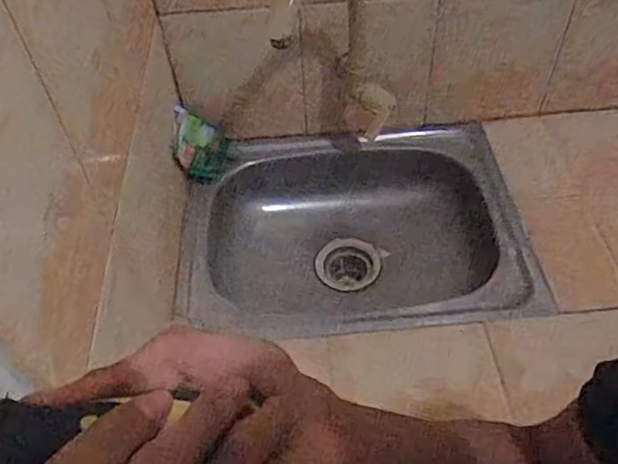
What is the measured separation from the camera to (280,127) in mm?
996

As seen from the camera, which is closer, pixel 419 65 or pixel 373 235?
pixel 419 65

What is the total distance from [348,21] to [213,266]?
416 mm

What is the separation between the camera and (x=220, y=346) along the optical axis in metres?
0.25

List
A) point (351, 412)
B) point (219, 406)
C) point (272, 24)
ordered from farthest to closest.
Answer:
point (272, 24), point (351, 412), point (219, 406)

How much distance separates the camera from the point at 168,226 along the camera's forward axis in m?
0.85

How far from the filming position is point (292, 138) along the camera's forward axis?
100.1cm

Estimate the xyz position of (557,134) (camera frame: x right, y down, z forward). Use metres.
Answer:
(0.406, -0.160, 0.967)

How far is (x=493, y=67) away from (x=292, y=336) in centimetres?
51.5

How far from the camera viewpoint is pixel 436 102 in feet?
3.18

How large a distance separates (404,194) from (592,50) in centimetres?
35.3

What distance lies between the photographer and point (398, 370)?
0.71 meters

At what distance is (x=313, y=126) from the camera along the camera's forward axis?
39.30 inches

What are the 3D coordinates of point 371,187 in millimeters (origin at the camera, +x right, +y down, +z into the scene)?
(105, -75, 999)

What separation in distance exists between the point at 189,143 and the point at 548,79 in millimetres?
573

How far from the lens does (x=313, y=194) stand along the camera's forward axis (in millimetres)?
1014

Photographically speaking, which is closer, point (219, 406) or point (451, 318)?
point (219, 406)

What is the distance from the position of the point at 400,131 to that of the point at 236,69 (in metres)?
0.29

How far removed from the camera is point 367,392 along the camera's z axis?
2.282 ft

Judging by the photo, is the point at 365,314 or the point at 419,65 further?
the point at 419,65

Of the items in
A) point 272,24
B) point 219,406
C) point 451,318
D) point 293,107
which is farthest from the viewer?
point 293,107

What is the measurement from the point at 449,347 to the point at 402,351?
0.06 metres

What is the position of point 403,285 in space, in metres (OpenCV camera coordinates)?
(0.152, 0.086, 0.954)
